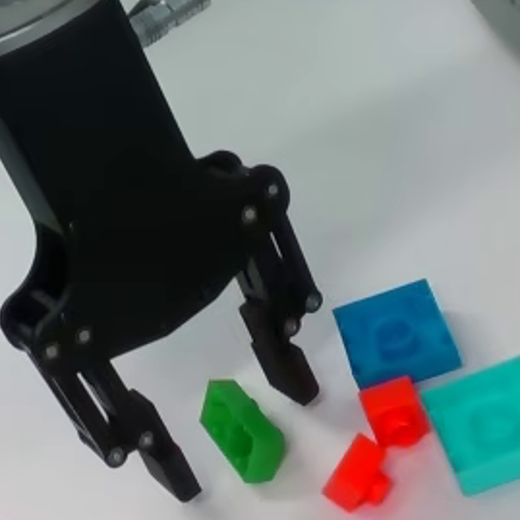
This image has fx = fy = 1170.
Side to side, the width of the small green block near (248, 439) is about 1.7 centimetres.
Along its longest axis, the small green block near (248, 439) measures 3.2 centimetres.
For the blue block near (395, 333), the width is 3.1 centimetres.
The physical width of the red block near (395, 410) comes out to 1.5 centimetres.
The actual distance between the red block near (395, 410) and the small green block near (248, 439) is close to 4.6 centimetres.
